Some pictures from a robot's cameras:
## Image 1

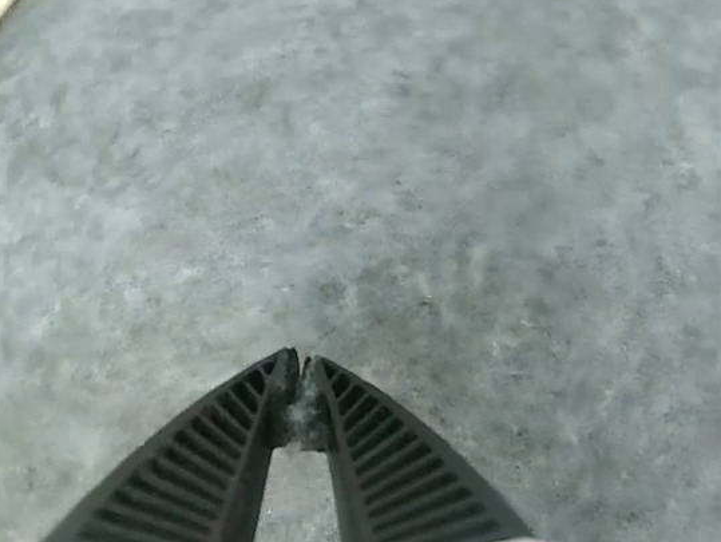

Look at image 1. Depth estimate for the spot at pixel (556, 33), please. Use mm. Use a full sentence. From where the picture was taken, the spot at pixel (556, 33) is about 174mm away.
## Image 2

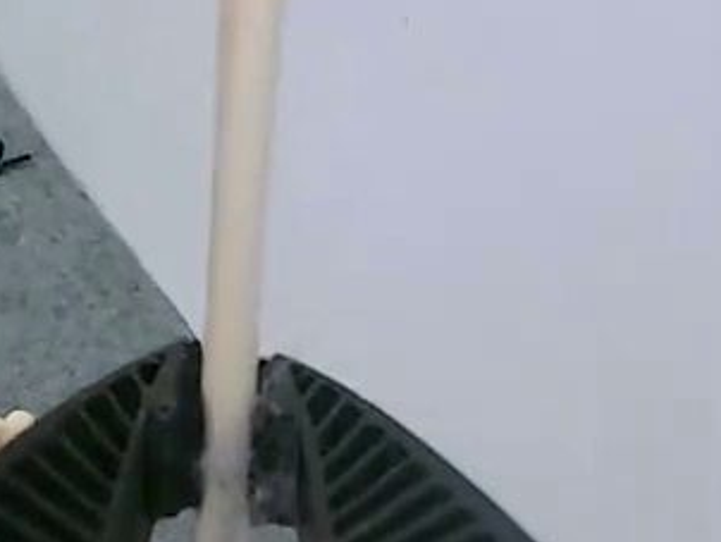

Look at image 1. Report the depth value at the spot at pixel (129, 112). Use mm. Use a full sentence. From the look of it, the spot at pixel (129, 112) is 175mm from the camera.
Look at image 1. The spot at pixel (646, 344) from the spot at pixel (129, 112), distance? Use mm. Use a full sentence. The vector from the spot at pixel (646, 344) to the spot at pixel (129, 112) has a length of 156mm.
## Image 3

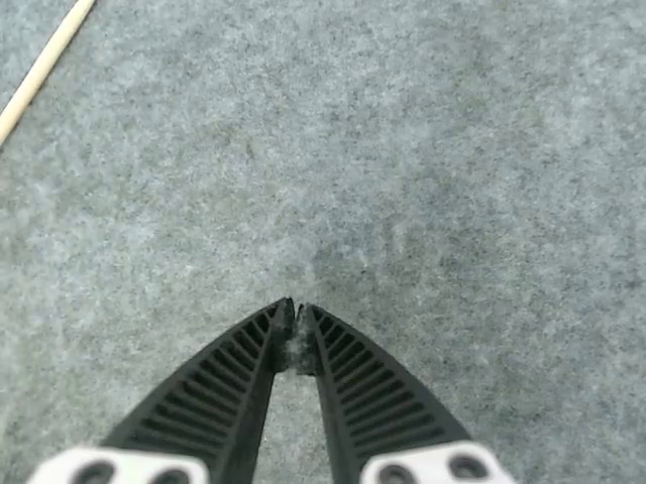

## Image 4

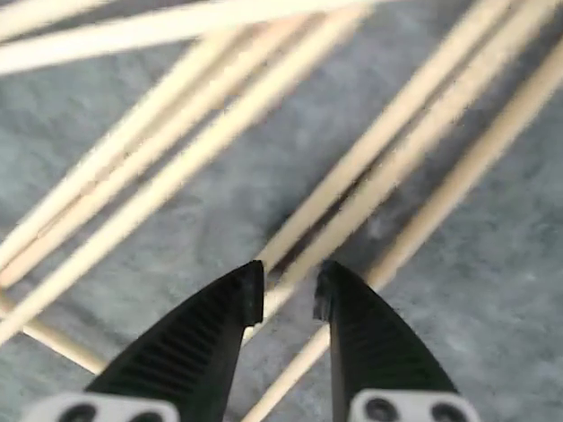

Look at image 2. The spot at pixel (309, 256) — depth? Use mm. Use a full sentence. The camera sees the spot at pixel (309, 256) at a depth of 427mm.
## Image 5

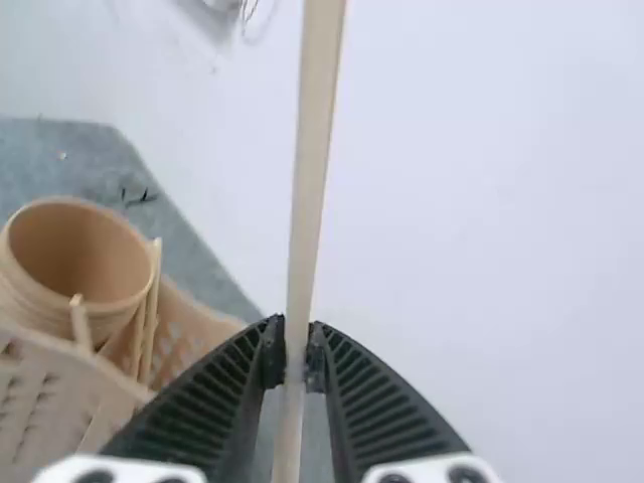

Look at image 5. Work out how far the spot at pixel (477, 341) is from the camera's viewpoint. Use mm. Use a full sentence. The spot at pixel (477, 341) appears at a camera distance of 422mm.
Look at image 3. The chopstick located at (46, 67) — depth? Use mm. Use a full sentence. From where the picture was taken, the chopstick located at (46, 67) is about 194mm away.
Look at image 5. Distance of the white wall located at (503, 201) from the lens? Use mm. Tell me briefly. The depth of the white wall located at (503, 201) is 393mm.
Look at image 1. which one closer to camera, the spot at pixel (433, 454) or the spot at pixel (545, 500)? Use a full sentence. Of the spot at pixel (433, 454) and the spot at pixel (545, 500), the shallower in depth is the spot at pixel (433, 454).
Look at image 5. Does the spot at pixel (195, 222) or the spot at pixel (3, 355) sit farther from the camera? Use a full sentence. Looking at the spot at pixel (195, 222) and the spot at pixel (3, 355), the one further back is the spot at pixel (195, 222).
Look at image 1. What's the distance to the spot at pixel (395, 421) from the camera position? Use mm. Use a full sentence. The distance from the camera to the spot at pixel (395, 421) is 110mm.
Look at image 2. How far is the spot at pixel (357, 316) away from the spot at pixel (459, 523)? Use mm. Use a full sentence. The real-world distance between the spot at pixel (357, 316) and the spot at pixel (459, 523) is approximately 323mm.
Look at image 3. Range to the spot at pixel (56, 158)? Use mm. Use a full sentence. The range from the camera to the spot at pixel (56, 158) is 187mm.
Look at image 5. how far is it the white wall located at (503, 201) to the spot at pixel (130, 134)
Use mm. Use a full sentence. The white wall located at (503, 201) and the spot at pixel (130, 134) sit about 471mm from each other.
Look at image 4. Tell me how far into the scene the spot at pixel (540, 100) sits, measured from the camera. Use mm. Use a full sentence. The picture puts the spot at pixel (540, 100) at a depth of 95mm.
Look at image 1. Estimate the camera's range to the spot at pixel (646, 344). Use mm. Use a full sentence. The spot at pixel (646, 344) appears at a camera distance of 157mm.
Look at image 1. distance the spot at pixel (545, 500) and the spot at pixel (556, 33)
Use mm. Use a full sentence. The straight-line distance between the spot at pixel (545, 500) and the spot at pixel (556, 33) is 127mm.
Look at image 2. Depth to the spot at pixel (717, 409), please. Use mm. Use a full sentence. Measured from the camera, the spot at pixel (717, 409) is 356mm away.
